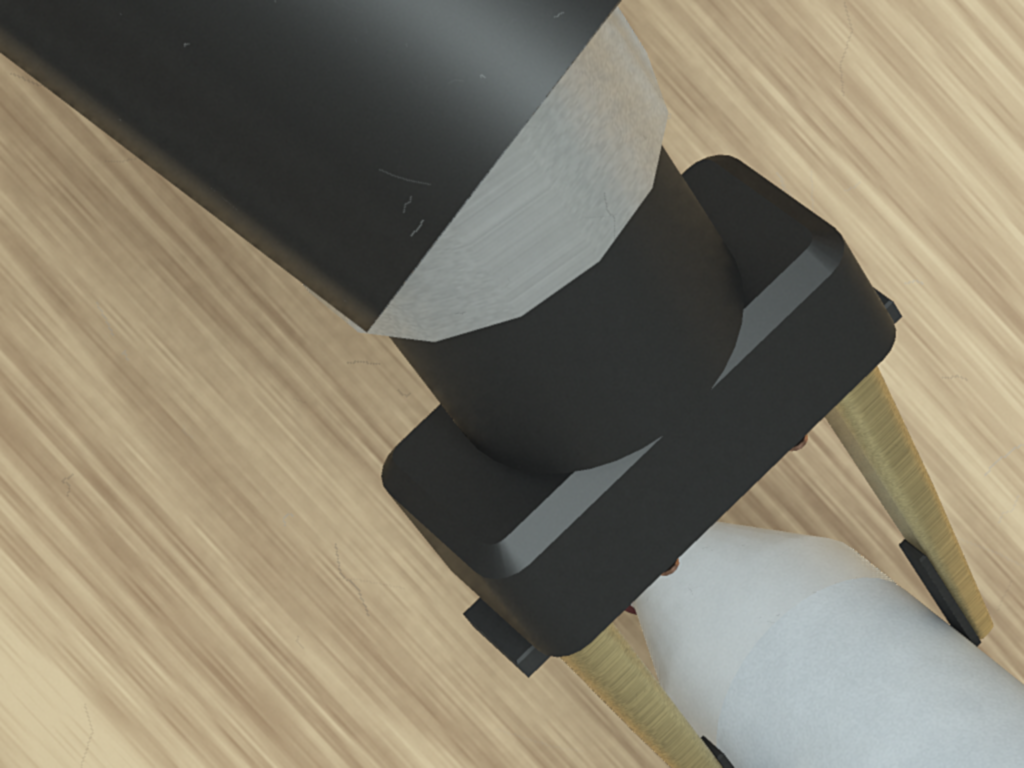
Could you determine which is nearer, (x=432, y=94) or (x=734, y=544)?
(x=432, y=94)

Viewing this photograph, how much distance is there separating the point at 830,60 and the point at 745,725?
0.756 ft

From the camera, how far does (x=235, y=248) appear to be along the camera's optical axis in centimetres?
96.7

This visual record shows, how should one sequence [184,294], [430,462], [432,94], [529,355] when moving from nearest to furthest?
[432,94]
[529,355]
[430,462]
[184,294]

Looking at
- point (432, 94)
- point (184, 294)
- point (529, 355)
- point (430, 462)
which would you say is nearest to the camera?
point (432, 94)

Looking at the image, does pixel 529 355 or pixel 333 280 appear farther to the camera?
pixel 529 355

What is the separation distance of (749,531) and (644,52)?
0.633 ft

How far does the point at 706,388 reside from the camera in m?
0.68

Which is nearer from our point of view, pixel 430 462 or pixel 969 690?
pixel 430 462

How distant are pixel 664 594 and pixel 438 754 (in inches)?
6.49

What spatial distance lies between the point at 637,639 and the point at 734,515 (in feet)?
0.13

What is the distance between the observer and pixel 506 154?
61.7 centimetres

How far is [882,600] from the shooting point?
0.80 m

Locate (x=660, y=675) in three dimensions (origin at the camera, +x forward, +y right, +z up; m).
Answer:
(0.823, 0.032, -0.063)

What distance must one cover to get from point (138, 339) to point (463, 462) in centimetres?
28.2

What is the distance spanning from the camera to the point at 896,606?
2.618 ft

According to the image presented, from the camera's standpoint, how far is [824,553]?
81.3 centimetres

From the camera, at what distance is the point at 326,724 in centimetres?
97.4

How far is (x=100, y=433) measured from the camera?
38.19 inches

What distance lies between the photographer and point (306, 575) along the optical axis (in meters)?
0.97

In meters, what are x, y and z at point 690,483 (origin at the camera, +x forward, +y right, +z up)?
(0.700, 0.033, -0.018)

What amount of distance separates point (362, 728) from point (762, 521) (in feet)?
0.38

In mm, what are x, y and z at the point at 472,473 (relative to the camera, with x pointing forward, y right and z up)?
(698, -7, -16)
